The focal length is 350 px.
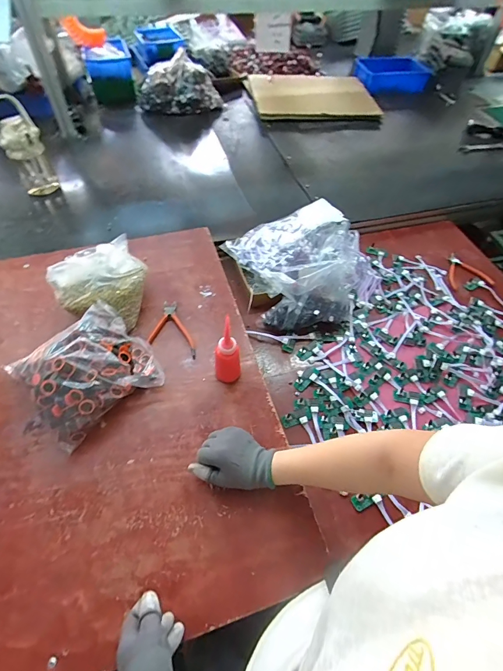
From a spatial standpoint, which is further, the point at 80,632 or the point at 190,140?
the point at 190,140

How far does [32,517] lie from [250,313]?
567 mm

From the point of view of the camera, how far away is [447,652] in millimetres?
192

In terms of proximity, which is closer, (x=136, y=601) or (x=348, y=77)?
(x=136, y=601)

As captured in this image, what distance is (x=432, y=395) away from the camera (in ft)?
2.45

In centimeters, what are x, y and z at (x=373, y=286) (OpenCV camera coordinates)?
(32.2, -13.0, 92.6)

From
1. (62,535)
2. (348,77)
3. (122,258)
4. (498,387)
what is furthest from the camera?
(348,77)

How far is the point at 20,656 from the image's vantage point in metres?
0.42

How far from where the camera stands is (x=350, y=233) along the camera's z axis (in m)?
0.95

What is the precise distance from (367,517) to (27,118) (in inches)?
49.35

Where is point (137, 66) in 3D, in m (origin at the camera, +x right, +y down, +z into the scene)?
(-0.483, -1.135, 1.485)

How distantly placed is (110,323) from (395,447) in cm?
51.6

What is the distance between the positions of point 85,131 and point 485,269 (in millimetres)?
1391

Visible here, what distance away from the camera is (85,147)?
3.948 ft

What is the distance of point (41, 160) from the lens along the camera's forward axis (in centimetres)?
98.4

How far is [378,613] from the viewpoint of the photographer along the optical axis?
0.784ft

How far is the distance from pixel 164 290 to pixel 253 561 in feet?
1.79

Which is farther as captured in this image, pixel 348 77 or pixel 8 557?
pixel 348 77

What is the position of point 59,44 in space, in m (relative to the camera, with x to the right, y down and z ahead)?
(-0.725, -1.098, 1.327)

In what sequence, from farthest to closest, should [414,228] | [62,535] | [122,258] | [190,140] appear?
[190,140] → [414,228] → [122,258] → [62,535]

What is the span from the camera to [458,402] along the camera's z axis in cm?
74.4

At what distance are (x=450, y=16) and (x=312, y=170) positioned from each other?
1.30m

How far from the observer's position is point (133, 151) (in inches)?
49.05
